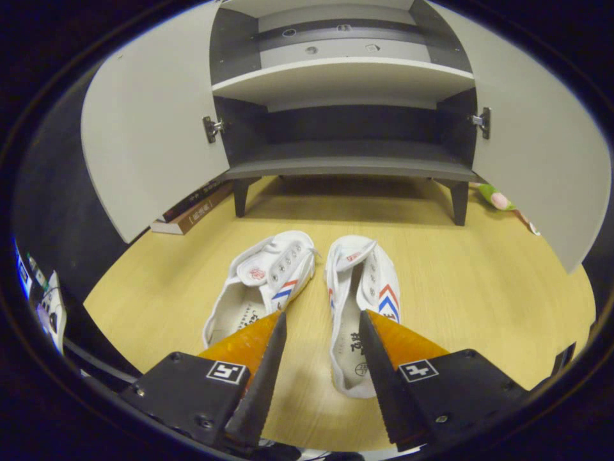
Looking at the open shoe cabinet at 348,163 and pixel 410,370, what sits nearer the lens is pixel 410,370.
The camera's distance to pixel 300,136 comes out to 52.0 cm.
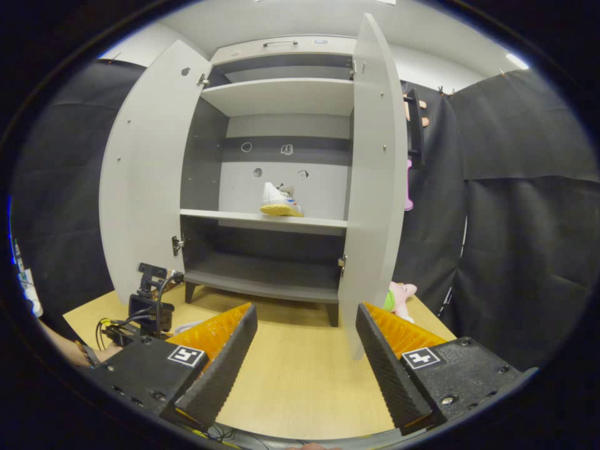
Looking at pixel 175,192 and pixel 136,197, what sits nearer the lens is pixel 136,197.
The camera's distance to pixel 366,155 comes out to 31.2 cm.
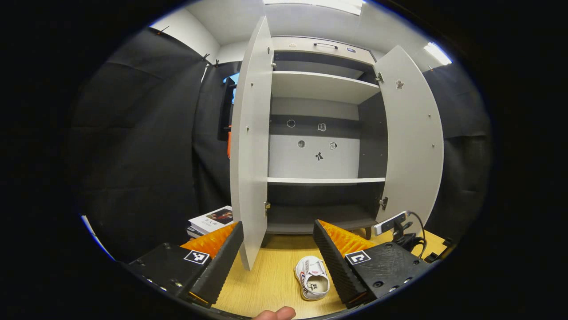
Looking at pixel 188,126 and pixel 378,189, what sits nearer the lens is pixel 378,189.
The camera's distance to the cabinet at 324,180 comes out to 43.8 cm.
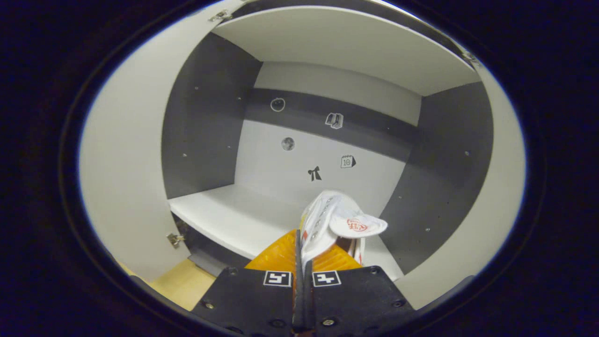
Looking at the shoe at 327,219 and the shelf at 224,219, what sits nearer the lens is the shoe.
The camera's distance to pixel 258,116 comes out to 40.2 cm.
